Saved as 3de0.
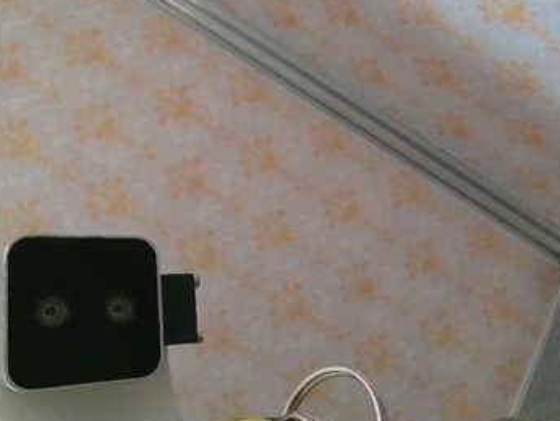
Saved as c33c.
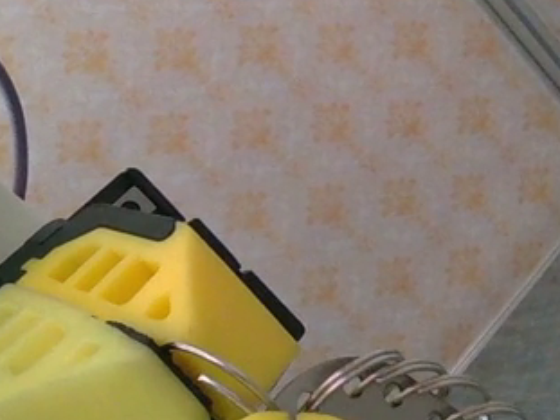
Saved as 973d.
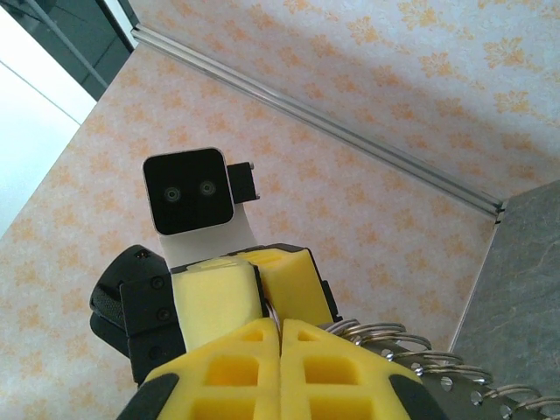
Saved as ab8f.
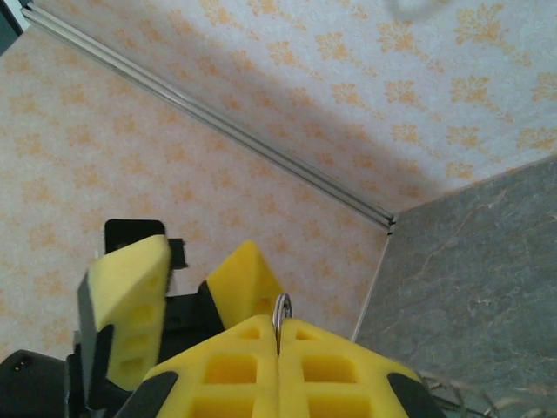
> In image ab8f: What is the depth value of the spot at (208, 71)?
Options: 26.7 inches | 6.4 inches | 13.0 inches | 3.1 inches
26.7 inches
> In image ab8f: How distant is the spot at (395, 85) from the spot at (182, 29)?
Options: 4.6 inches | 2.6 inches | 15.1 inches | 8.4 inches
15.1 inches
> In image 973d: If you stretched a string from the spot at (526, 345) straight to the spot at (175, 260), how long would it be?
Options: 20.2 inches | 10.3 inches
20.2 inches
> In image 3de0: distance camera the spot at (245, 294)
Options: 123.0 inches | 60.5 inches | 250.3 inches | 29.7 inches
29.7 inches
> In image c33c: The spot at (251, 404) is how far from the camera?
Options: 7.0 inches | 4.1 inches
4.1 inches
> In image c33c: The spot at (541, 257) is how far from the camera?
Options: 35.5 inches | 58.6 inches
35.5 inches
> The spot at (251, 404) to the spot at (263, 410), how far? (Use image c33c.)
0.1 inches
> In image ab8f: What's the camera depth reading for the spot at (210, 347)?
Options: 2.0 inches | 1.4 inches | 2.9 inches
2.9 inches
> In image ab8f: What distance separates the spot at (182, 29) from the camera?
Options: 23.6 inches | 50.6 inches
23.6 inches
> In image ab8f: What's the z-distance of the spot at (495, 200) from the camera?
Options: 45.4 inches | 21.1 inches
21.1 inches
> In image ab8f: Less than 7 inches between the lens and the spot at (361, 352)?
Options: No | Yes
Yes
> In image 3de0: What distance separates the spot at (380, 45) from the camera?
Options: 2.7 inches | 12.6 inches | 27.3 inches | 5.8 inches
27.3 inches
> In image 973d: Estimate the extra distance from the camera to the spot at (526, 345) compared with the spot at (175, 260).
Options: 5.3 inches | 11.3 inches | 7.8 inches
11.3 inches
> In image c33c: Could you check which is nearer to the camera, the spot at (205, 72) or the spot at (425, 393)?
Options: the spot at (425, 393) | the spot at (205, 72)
the spot at (425, 393)
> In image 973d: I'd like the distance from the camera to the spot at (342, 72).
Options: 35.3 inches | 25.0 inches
25.0 inches
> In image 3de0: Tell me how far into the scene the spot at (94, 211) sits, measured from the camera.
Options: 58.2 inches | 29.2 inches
29.2 inches
